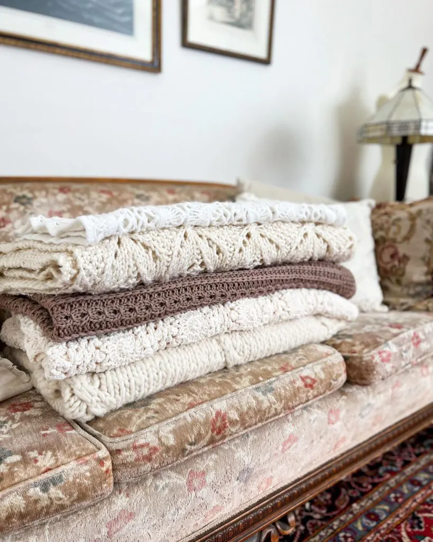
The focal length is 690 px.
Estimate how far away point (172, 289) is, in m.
1.285
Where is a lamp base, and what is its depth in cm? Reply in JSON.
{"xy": [402, 167], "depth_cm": 231.0}
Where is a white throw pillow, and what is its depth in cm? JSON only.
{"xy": [362, 249], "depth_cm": 185.4}
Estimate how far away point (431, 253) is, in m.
1.826
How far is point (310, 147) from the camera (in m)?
2.377
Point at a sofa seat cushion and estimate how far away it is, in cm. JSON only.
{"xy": [213, 409], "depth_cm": 126.7}
